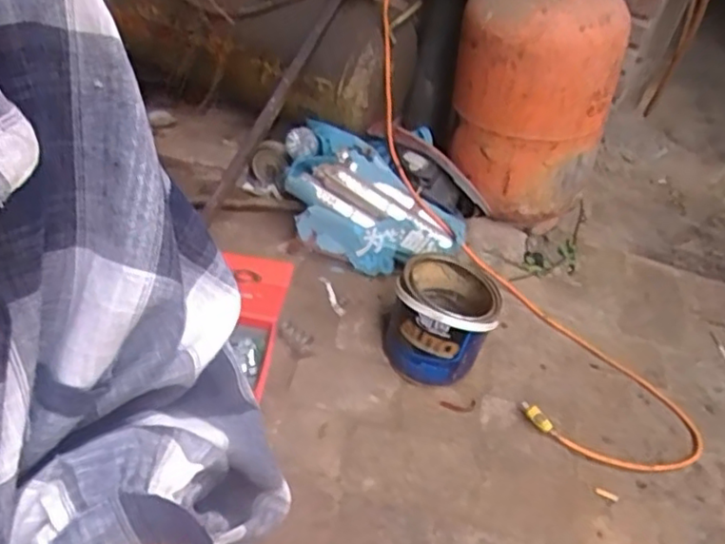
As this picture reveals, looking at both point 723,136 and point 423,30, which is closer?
point 423,30

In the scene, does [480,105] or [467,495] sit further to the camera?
[480,105]

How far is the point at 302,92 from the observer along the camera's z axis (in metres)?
1.330

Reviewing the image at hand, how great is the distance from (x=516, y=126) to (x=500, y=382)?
502 millimetres

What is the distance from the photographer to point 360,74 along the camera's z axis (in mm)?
1283

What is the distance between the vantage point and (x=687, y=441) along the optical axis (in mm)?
1034

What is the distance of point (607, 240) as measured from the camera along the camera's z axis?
1483 mm

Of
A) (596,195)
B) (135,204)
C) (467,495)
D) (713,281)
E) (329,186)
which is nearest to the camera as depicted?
(135,204)

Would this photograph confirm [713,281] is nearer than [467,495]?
No

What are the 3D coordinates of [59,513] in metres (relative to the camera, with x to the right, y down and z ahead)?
(-0.130, 0.103, 0.278)

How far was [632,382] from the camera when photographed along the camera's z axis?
1.121 metres

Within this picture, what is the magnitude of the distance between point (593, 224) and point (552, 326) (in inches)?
16.99

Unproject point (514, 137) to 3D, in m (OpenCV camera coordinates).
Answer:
(0.297, -0.263, 1.267)

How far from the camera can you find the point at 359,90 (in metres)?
1.297

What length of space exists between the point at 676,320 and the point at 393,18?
83.5 cm

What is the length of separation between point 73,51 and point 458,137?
114.4cm

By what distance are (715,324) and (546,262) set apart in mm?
349

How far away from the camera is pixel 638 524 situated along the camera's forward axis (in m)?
0.904

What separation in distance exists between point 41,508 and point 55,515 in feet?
0.036

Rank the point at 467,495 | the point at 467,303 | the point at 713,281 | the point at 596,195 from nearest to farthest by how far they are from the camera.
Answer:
the point at 467,495 → the point at 467,303 → the point at 713,281 → the point at 596,195

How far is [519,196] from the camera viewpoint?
1.336m

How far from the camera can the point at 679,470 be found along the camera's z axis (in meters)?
0.987

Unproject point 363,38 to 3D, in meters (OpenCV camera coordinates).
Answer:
(0.003, -0.460, 1.276)
